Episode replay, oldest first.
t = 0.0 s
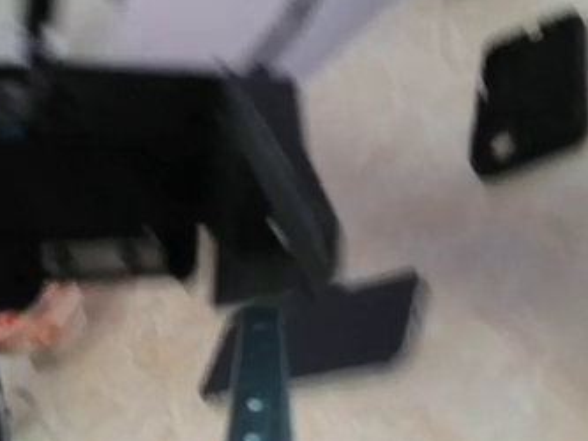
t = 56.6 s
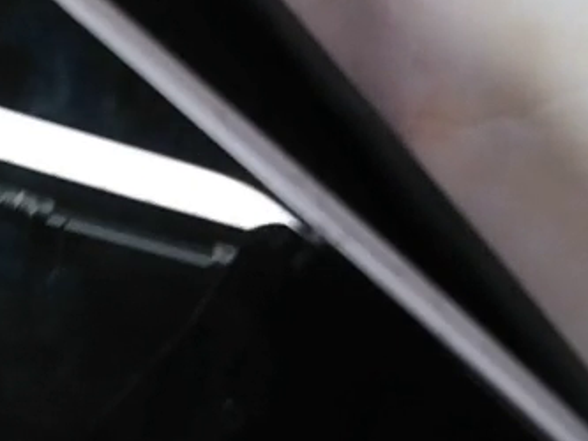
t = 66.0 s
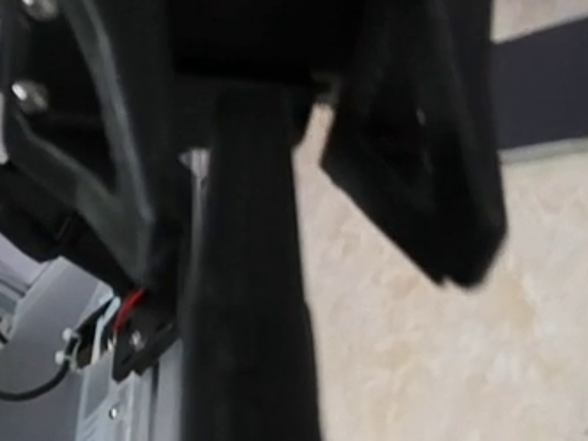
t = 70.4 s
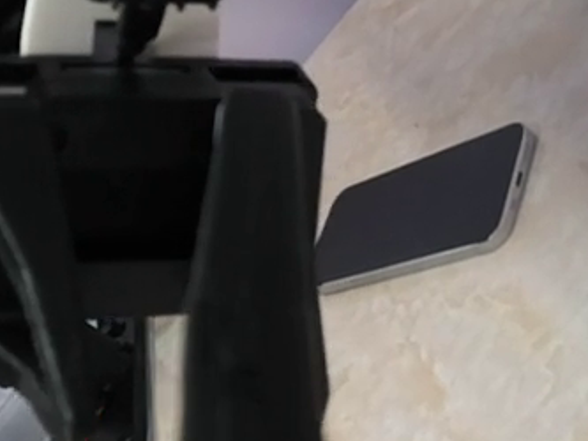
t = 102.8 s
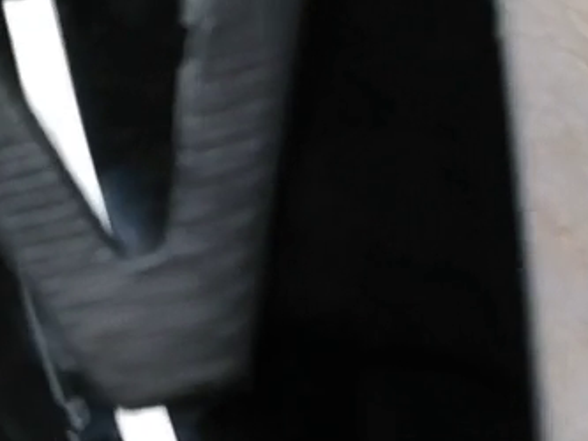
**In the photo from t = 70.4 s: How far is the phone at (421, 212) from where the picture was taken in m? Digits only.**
0.448

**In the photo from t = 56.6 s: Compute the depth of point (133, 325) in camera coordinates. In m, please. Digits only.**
0.097

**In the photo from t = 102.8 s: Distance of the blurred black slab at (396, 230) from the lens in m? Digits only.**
0.095

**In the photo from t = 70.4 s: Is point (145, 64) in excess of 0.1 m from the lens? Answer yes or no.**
yes

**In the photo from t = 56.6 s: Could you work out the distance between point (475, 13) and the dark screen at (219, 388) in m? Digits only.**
0.063

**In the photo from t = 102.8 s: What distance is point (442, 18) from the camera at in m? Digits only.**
0.100

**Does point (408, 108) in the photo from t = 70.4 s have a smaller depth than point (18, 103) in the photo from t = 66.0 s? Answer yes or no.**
no

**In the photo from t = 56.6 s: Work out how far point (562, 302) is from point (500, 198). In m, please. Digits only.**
0.016

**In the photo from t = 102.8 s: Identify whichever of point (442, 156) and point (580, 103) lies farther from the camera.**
point (580, 103)

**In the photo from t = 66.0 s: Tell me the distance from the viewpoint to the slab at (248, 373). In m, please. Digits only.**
0.074

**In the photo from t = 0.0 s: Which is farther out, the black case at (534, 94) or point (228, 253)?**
black case at (534, 94)

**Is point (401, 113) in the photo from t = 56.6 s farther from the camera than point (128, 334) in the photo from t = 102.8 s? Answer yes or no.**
yes

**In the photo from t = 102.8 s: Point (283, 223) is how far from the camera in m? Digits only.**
0.095

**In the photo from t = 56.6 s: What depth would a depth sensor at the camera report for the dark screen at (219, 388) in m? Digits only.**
0.096

